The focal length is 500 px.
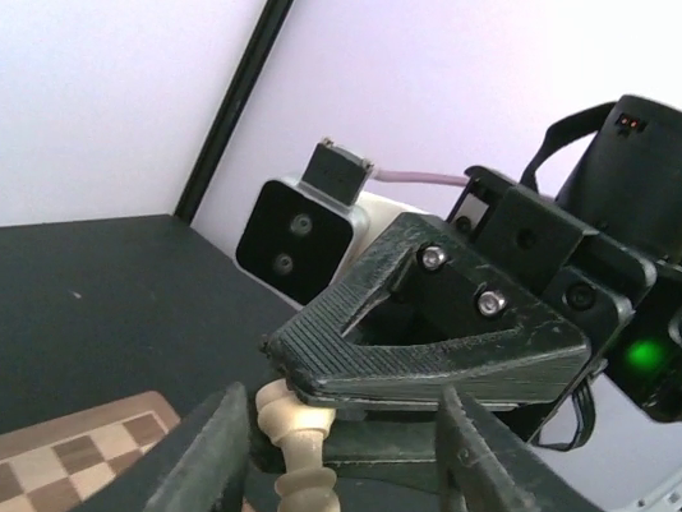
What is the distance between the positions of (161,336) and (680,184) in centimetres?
56.1

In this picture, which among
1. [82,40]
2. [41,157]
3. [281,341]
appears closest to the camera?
[281,341]

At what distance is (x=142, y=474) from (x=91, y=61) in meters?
0.702

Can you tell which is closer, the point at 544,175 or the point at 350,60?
the point at 544,175

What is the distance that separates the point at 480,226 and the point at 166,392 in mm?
464

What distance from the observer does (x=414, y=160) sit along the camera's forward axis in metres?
0.777

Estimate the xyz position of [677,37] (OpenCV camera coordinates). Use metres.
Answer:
(0.420, -0.272, 0.612)

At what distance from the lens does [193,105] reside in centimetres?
83.4

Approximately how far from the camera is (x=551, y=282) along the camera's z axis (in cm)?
13.7

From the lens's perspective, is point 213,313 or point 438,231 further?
point 213,313

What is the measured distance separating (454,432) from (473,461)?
1.0 cm

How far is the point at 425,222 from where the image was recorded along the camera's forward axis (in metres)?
0.152

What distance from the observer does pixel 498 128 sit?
2.357ft

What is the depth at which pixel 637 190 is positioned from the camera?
184 millimetres

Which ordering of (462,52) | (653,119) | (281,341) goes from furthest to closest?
(462,52)
(653,119)
(281,341)

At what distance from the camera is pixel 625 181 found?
187mm

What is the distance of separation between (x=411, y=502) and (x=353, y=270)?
53.1 cm

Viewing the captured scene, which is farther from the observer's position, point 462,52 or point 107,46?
point 462,52

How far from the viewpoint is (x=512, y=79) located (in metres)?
0.701

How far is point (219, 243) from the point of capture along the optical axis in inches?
37.49

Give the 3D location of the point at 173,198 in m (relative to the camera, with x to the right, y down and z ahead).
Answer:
(-0.314, -0.108, 0.935)

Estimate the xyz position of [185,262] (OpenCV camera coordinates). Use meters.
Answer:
(-0.244, 0.010, 0.789)

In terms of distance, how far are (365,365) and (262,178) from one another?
2.692 ft
